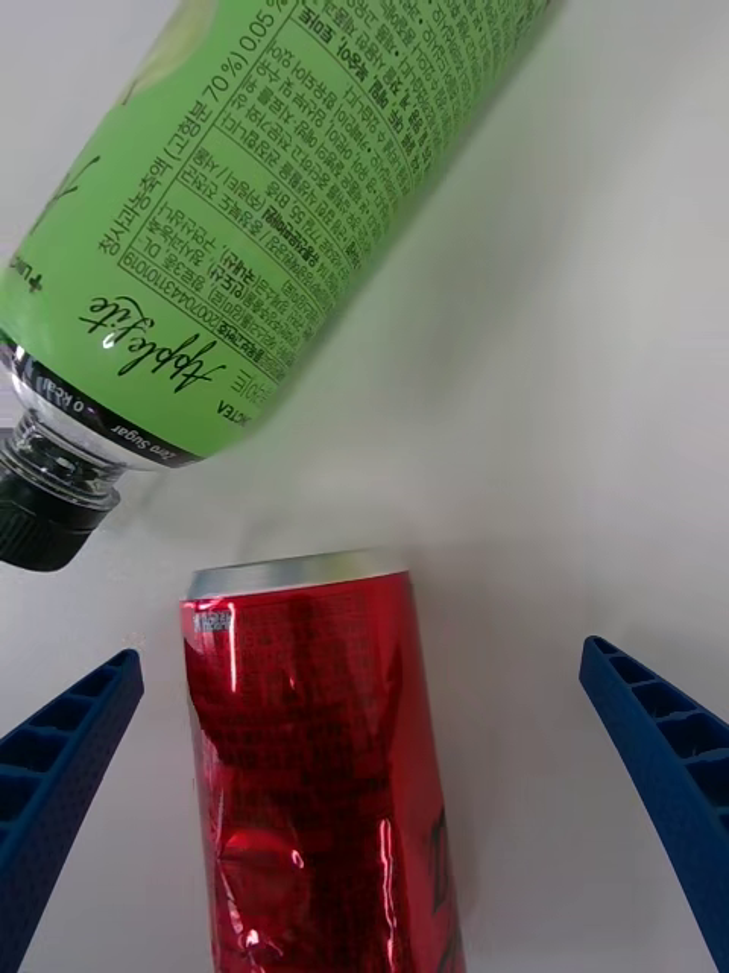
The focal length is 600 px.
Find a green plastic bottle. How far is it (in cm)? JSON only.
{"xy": [290, 199], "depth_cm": 11.7}
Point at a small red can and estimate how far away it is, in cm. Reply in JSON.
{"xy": [322, 768], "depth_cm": 10.9}
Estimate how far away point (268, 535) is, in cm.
16.9
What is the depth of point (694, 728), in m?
0.111
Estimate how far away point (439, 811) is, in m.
0.128
